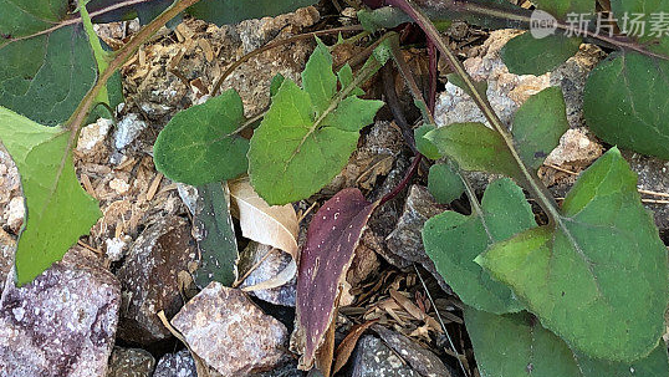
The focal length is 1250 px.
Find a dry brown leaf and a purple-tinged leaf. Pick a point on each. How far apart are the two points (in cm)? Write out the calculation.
Dry brown leaf: pixel (266, 228), depth ~ 31.7 cm
Purple-tinged leaf: pixel (327, 263), depth ~ 29.7 cm
Gap across the image ~ 1.7 cm
Depth gap = 31.7 - 29.7 = 2.0 cm
Total distance = sqrt(gap across the image**2 + depth gap**2) = sqrt(1.7**2 + 2.0**2) = 2.6 cm
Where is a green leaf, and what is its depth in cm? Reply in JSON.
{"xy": [592, 268], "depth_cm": 26.8}
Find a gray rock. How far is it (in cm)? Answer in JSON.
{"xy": [154, 278], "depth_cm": 31.5}
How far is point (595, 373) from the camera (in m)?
0.274
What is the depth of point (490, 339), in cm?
28.6
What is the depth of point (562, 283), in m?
0.265
